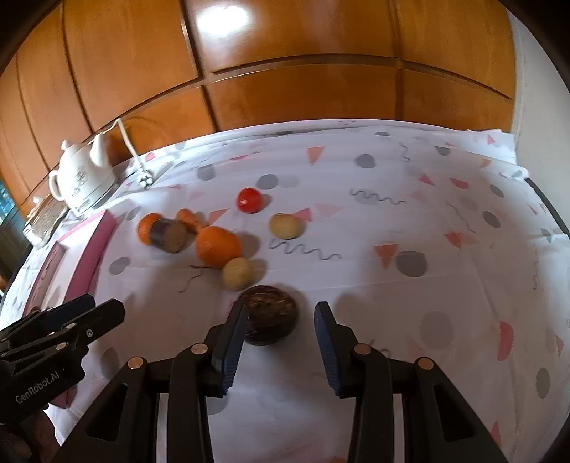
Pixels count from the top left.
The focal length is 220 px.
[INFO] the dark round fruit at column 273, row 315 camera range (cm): 13
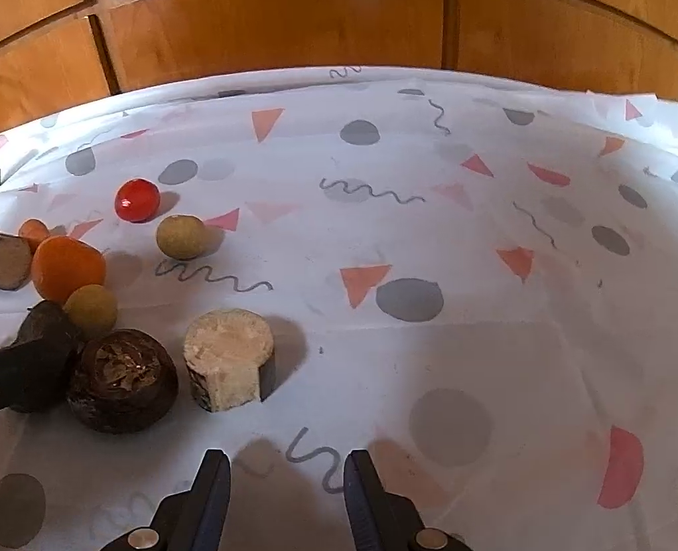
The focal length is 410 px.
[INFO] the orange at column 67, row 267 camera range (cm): 16
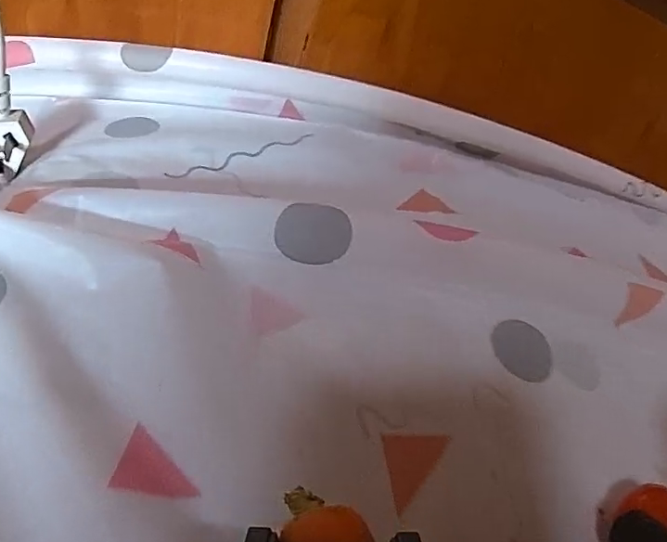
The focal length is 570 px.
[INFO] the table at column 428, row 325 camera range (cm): 23
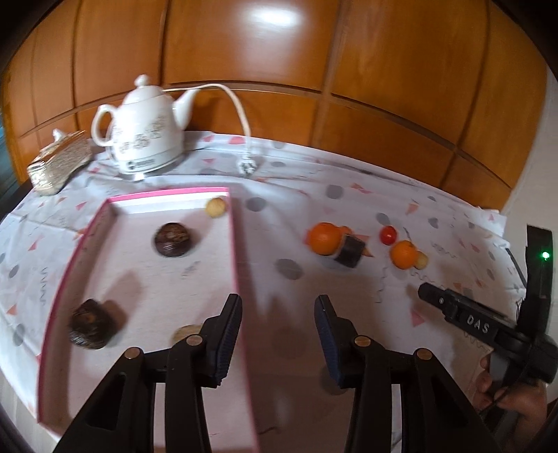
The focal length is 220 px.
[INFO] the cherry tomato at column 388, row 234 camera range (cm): 28
